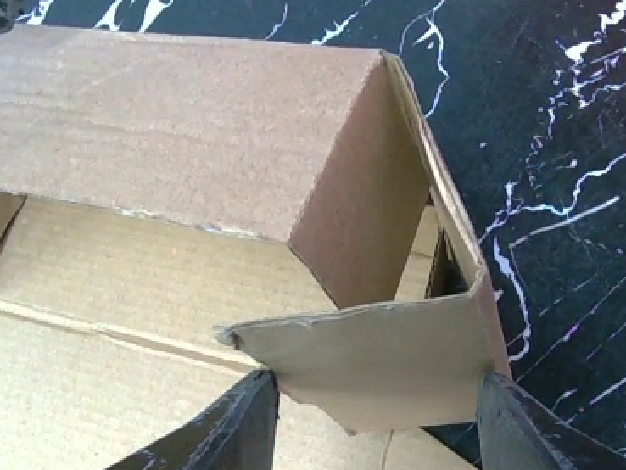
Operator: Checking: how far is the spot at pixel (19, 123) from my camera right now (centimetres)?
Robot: 15 centimetres
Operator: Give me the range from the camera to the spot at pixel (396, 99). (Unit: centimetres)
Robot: 14 centimetres
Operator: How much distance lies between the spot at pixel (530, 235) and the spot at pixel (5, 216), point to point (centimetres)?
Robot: 20 centimetres
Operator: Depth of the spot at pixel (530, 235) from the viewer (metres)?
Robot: 0.20 metres
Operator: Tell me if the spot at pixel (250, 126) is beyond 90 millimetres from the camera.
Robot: yes
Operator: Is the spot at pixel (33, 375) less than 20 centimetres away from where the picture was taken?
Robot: no
